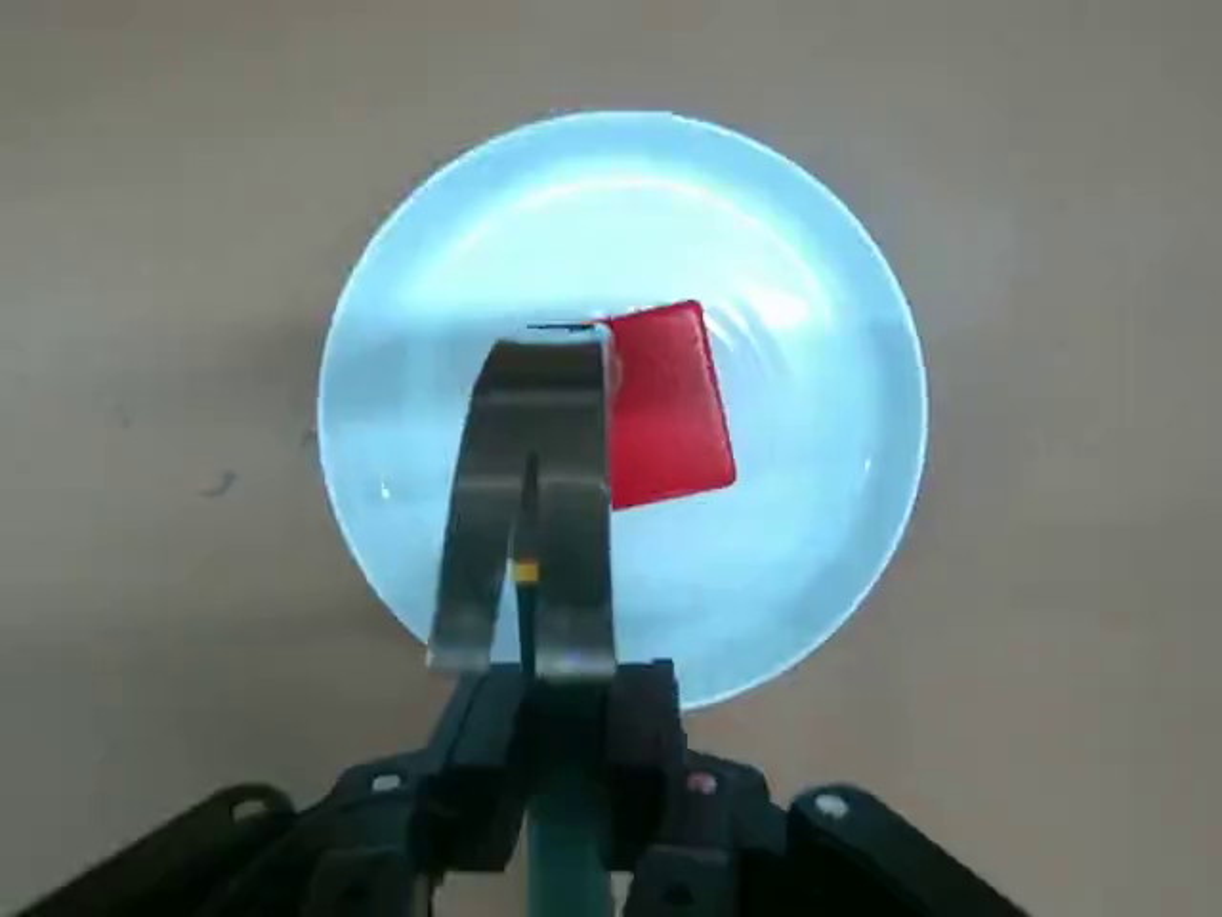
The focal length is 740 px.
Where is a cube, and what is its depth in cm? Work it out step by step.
Location: (673, 402)
Opposite edges: (642, 313), (676, 497)
Size in the image = sqrt((676 - 642)^2 + (497 - 313)^2) = 187 px
True size: about 4.8 cm
Depth = focal length * true size / size in the image = 740 * 4.8 / 187 = 19.0 cm
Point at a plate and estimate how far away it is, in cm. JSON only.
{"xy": [802, 287], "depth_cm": 23.3}
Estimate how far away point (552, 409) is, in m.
0.123
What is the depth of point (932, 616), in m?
0.255
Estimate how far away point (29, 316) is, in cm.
24.1
